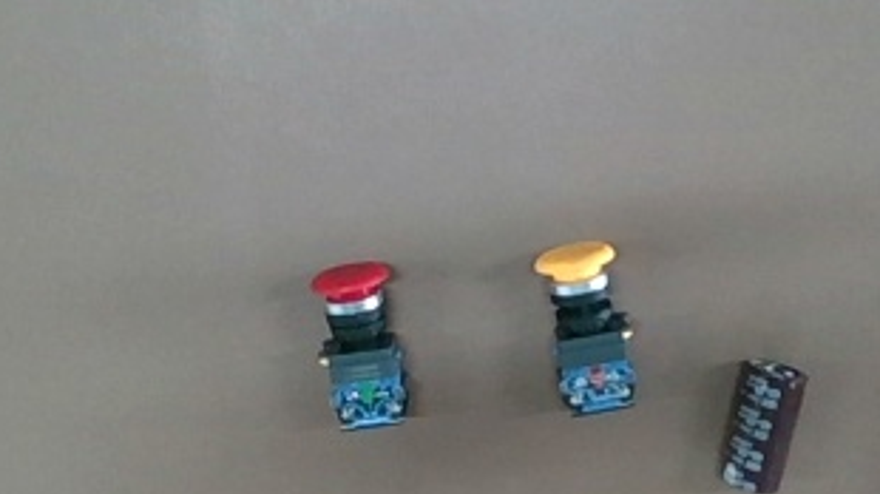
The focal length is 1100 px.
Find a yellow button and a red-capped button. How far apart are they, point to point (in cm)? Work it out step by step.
Yellow button: pixel (572, 262), depth ≈ 52.1 cm
Red-capped button: pixel (353, 282), depth ≈ 52.8 cm
Difference across the image ≈ 10.4 cm
Depth difference = 52.8 − 52.1 = 0.7 cm
Distance = √(difference across the image² + depth difference²) = √(10.4² + 0.7²) = 10.4 cm
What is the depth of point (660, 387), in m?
0.561
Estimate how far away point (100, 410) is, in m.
0.573
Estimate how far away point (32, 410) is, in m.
0.574
